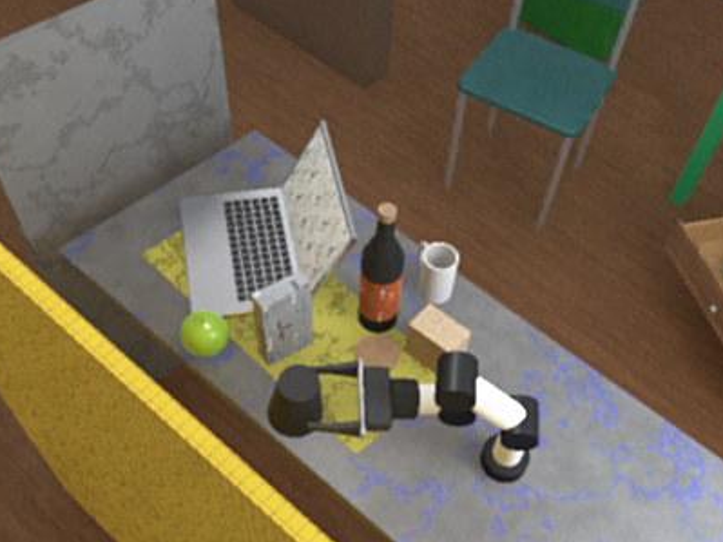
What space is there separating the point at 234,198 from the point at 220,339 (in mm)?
385

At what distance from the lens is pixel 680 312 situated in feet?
8.262

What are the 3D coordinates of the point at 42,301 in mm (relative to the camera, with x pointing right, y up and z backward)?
(-326, -33, -824)

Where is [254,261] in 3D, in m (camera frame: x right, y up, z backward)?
(-0.209, 0.017, -1.539)

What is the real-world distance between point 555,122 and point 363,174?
77.5cm

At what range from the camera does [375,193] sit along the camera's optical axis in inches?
110.69

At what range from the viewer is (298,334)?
1.382 m

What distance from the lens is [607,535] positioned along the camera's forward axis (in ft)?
3.998

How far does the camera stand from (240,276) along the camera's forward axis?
1515mm

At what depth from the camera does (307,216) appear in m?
1.536

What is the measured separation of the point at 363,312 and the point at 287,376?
298 millimetres

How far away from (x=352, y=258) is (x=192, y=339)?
37.7 centimetres

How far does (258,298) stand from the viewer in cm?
127.5

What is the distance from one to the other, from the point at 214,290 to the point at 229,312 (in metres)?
0.060

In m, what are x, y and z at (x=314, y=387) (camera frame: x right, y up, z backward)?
(-0.071, -0.176, -1.161)

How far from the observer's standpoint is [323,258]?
144.6cm

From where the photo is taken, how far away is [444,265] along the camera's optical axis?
1511 mm
